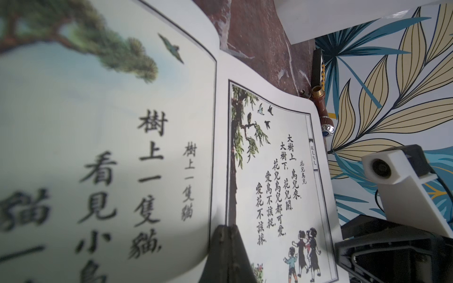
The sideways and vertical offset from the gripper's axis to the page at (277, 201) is 4.6 cm to the right and 2.2 cm down.
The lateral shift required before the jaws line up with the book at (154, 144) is 3.1 cm to the left.
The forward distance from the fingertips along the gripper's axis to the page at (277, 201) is 4.2 cm.
